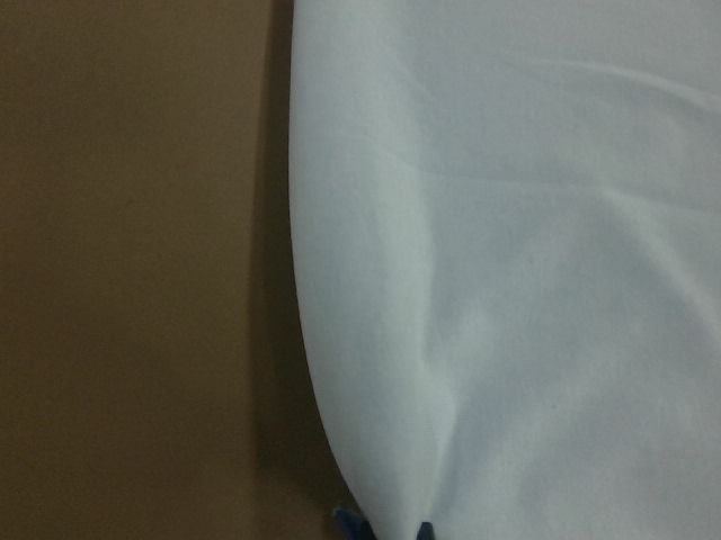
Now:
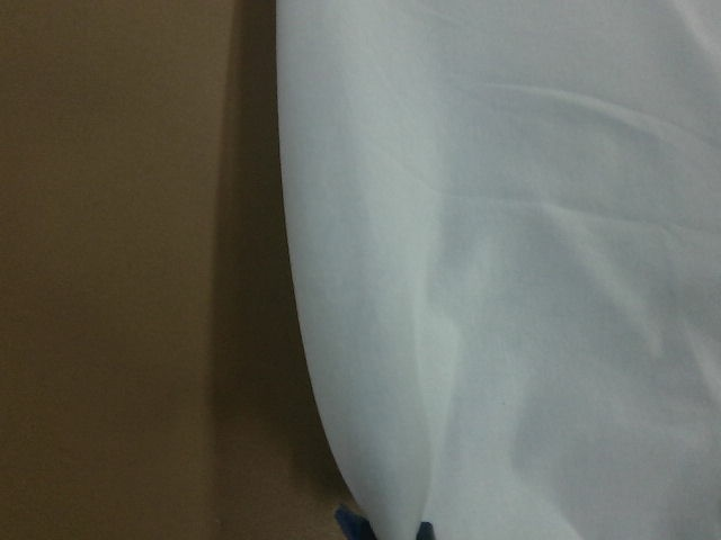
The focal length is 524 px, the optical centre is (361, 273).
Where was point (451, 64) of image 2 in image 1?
[501, 39]
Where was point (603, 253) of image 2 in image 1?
[669, 245]
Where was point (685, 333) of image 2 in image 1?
out of view
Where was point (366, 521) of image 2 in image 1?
on the gripper
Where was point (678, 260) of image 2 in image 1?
out of view
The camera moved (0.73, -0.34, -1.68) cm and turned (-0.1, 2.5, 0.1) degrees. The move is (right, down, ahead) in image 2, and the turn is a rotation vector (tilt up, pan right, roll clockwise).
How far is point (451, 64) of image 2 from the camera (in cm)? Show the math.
Same point in image 1: (501, 39)
Lens distortion: small
With the camera's turn undone = (501, 39) rotated by (0.1, -2.5, -0.1) degrees = (476, 40)
Parallax in x = 476 - 451 = 25 px
Pixels from centre = 476 - 361 = 115 px
Depth = (focal length * move right - pixels from centre * move ahead) / parallax = (524 * 0.73 - 115 * (-1.68)) / 25 = (382.52 - (-193.2)) / 25 = 575.72 / 25 = 23.0 cm
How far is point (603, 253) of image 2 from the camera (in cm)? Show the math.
Same point in image 1: (669, 245)
Lens distortion: small
With the camera's turn undone = (669, 245) rotated by (0.1, -2.5, -0.1) degrees = (639, 244)
Parallax in x = 639 - 603 = 36 px
Pixels from centre = 639 - 361 = 278 px
Depth = (focal length * move right - pixels from centre * move ahead) / parallax = (524 * 0.73 - 278 * (-1.68)) / 36 = (382.52 - (-467.04)) / 36 = 849.56 / 36 = 23.6 cm
